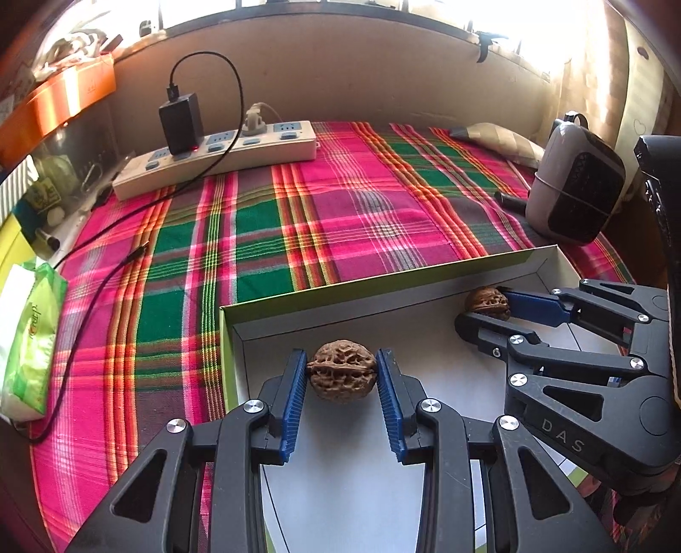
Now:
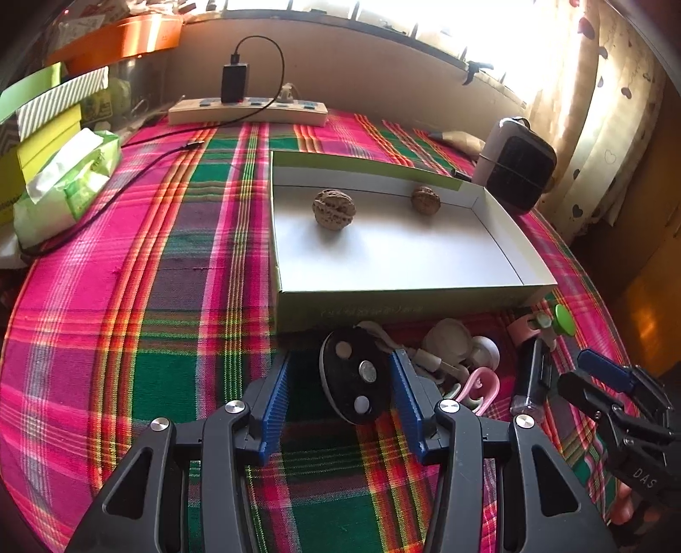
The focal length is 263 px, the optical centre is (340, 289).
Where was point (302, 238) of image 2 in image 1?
[308, 459]
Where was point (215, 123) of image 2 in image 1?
[169, 190]
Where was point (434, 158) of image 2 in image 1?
[469, 174]
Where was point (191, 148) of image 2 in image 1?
[136, 257]
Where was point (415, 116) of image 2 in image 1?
[427, 109]
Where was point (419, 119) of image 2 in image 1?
[432, 112]
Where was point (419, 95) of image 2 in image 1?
[427, 83]
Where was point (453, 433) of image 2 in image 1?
on the gripper
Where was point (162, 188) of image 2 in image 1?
[109, 355]
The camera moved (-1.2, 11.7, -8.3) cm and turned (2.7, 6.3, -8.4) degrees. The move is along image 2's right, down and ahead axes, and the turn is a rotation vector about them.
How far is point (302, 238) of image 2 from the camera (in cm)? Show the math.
Match in image 1: (308, 459)
Lens distortion: too large to triangulate
Depth by eye ≈ 18.1 cm
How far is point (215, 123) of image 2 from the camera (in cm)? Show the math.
Match in image 1: (169, 190)
Lens distortion: too large to triangulate
Depth by eye ≈ 29.9 cm
